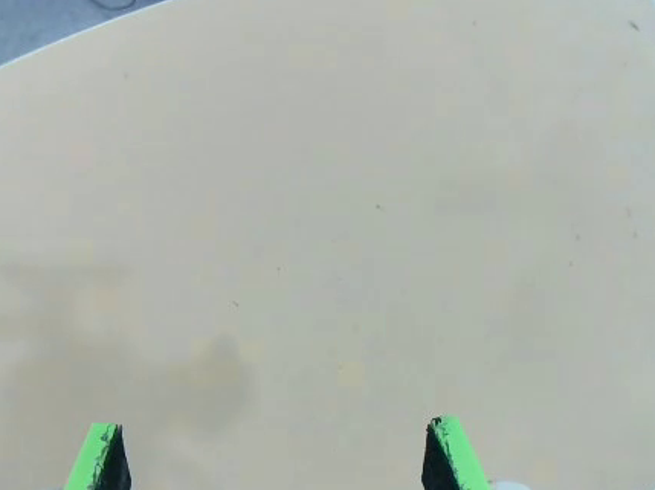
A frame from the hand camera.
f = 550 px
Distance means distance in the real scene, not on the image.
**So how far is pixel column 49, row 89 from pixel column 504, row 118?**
35.3 centimetres

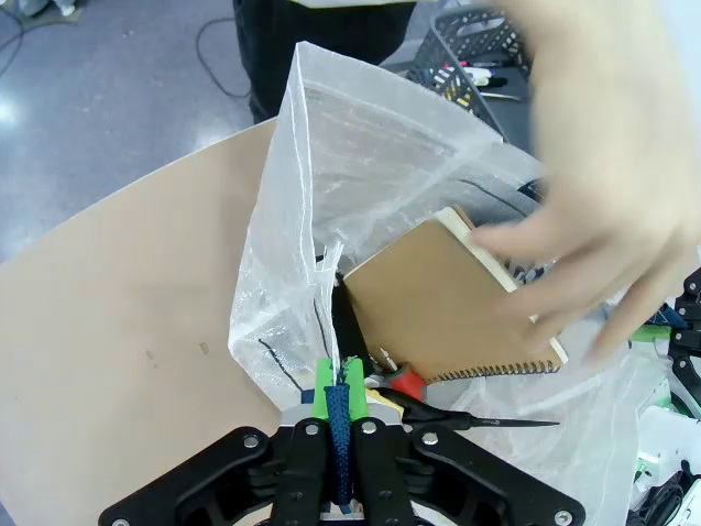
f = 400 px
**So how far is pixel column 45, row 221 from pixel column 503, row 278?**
149.8 centimetres

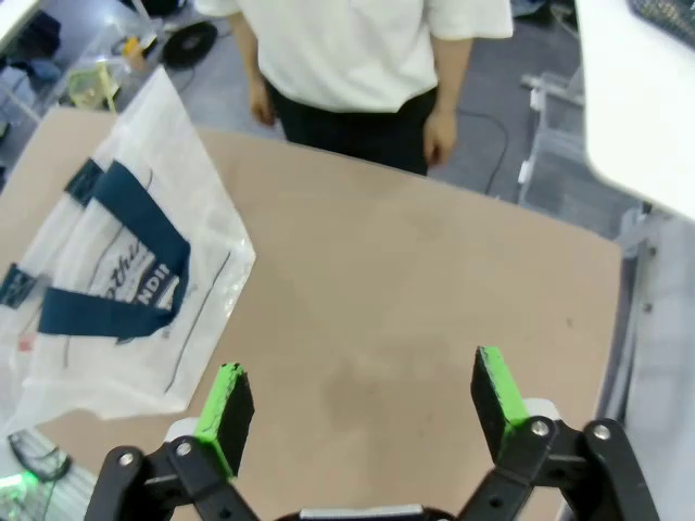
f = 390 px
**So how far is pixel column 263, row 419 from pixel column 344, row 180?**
35.3 centimetres

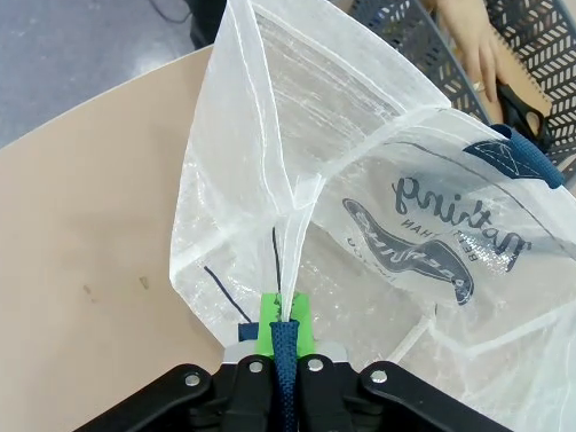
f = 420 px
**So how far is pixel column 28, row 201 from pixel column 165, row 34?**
108.5 centimetres

